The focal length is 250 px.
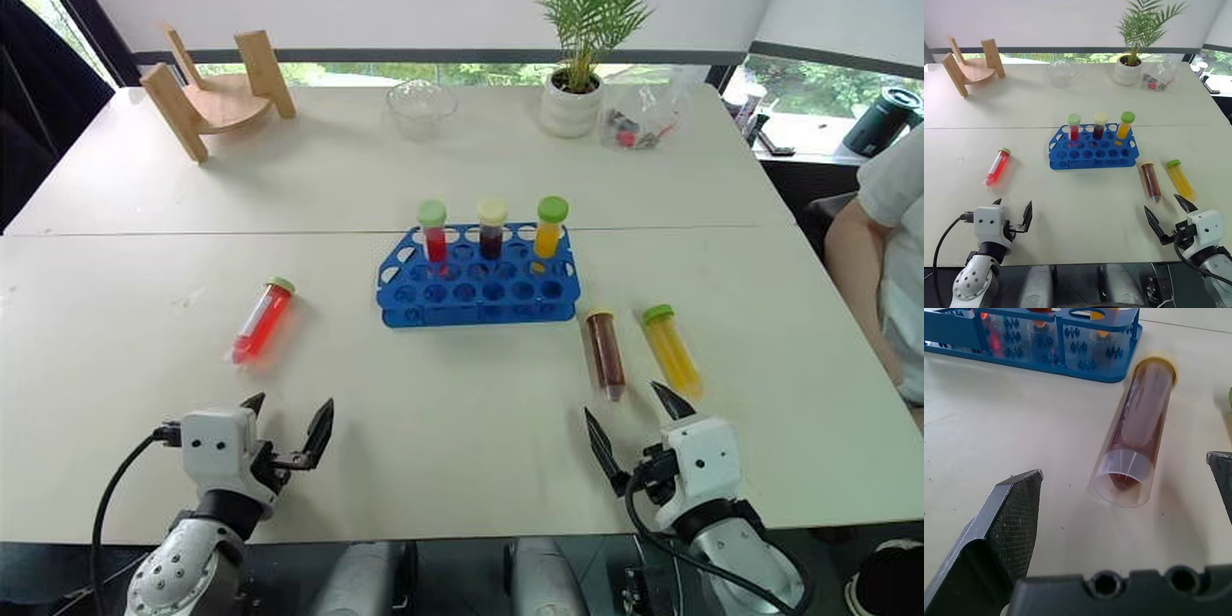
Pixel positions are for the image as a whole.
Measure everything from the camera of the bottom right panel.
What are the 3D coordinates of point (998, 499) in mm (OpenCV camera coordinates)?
(-22, 11, 73)

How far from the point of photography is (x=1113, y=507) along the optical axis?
0.406ft

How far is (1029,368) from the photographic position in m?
0.21

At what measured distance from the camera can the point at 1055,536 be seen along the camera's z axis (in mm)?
111

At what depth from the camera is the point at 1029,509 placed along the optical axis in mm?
88

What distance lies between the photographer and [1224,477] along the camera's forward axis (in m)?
0.09

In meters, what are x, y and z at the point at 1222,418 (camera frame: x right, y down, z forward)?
(0.104, -0.031, 0.177)

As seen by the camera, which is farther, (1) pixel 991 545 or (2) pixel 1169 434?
(2) pixel 1169 434

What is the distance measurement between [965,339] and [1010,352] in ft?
0.13

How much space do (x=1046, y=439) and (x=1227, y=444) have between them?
0.378 feet

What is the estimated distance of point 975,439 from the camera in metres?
0.15

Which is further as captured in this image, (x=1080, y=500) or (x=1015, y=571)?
(x=1080, y=500)

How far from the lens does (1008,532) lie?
0.07 meters

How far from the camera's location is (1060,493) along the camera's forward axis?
12.7 cm

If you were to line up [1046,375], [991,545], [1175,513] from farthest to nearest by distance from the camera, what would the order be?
1. [1046,375]
2. [1175,513]
3. [991,545]

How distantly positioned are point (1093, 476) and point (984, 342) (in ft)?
0.52

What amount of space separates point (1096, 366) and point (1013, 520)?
6.59 inches

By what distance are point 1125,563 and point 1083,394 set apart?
0.12 meters

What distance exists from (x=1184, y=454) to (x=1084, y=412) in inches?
2.77

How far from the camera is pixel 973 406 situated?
169mm

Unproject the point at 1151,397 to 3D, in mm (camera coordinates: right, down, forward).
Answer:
(45, -39, 152)

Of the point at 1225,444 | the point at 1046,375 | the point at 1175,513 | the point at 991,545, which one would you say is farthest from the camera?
the point at 1046,375
